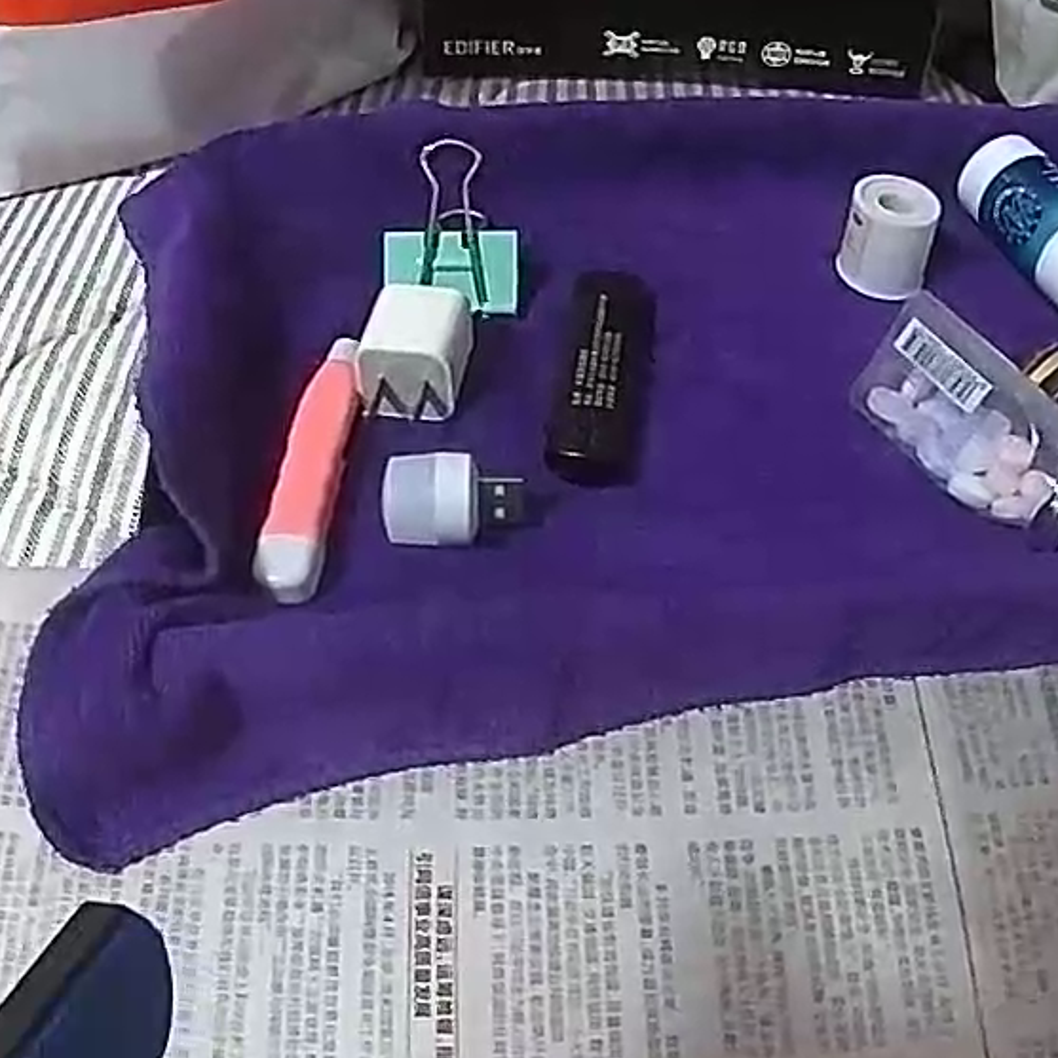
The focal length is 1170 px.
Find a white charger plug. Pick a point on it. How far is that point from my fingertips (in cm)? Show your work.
Where the fingertips would meet: pixel (653, 889), depth ~ 13.1 cm
White charger plug: pixel (418, 359), depth ~ 30.6 cm
Ahead = object depth - fingertip depth = 30.6 - 13.1 = 17.5 cm
Right of the fingertips ~ -6.4 cm
Down from the fingertips ~ -9.5 cm
Distance = sqrt(ahead**2 + right**2 + down**2) = sqrt(17.5**2 + (-6.4)**2 + (-9.5)**2) = 20.9 cm
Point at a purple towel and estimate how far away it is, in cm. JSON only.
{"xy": [732, 597], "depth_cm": 25.5}
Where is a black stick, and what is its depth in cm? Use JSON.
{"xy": [603, 378], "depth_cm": 32.2}
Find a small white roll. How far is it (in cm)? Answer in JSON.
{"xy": [887, 236], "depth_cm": 35.2}
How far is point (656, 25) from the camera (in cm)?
43.0
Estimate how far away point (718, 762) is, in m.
0.273
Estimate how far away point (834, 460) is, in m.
0.326
